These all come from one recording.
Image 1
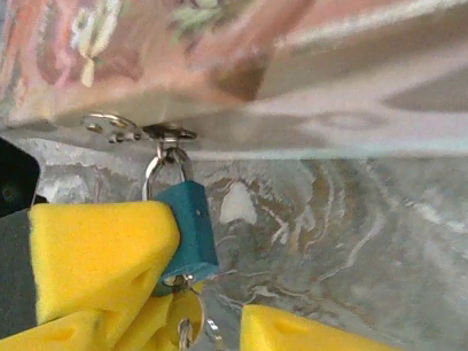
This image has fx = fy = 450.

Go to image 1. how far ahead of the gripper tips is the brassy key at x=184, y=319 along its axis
Approx. 2.7 cm
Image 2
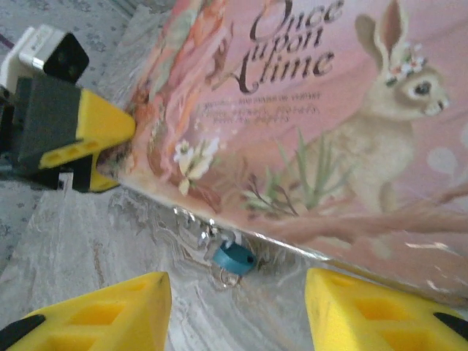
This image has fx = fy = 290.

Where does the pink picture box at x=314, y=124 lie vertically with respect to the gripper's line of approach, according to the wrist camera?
Up by 4.5 cm
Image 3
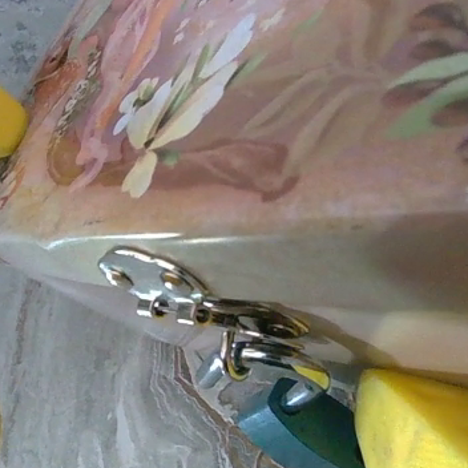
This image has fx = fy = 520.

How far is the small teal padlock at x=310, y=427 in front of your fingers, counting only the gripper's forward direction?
Approx. 0.6 cm
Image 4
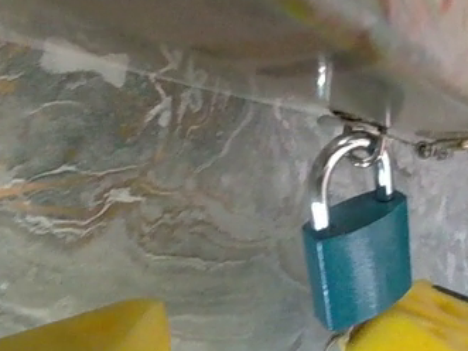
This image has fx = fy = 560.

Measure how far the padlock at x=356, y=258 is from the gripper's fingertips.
Approx. 2.4 cm
